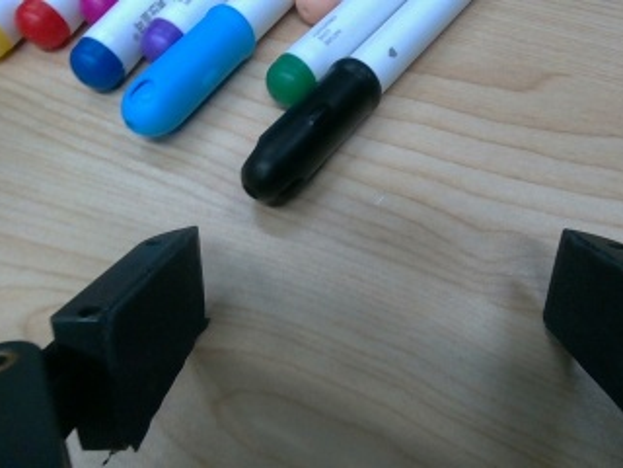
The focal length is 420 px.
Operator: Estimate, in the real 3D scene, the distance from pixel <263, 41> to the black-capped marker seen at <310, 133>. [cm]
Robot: 5.8
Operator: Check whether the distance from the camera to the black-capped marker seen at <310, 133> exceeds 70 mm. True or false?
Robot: true
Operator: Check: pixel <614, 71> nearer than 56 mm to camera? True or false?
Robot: false
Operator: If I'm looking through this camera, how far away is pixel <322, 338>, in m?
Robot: 0.099
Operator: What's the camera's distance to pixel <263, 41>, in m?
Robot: 0.146
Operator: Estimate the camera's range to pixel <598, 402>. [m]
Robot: 0.088
